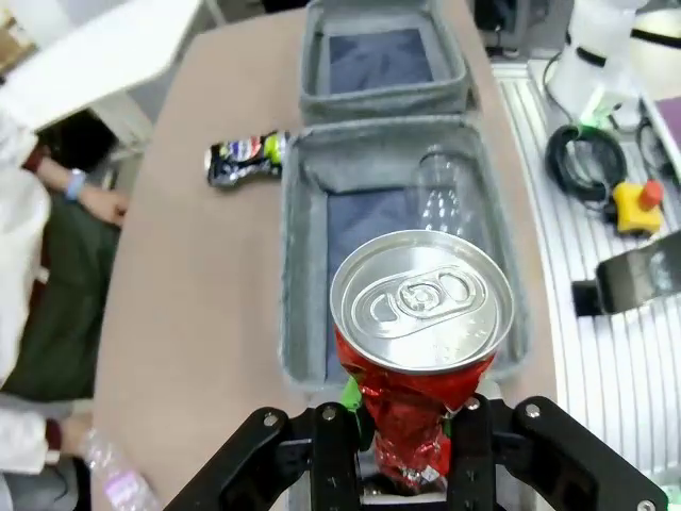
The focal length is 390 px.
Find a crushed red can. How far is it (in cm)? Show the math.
Position in the image: (421, 302)
Endpoints: (334, 319), (478, 382)
Apparent size = √((478 - 334)² + (382 - 319)²) = 157 px
Real size ≈ 4.3 cm
Depth = focal length × real size / apparent size = 390 × 4.3 / 157 = 10.7 cm
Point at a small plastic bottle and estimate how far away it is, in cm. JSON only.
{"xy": [126, 489], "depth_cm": 34.7}
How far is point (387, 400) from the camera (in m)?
0.105
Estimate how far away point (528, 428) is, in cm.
9.0
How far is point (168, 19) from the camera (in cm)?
85.0
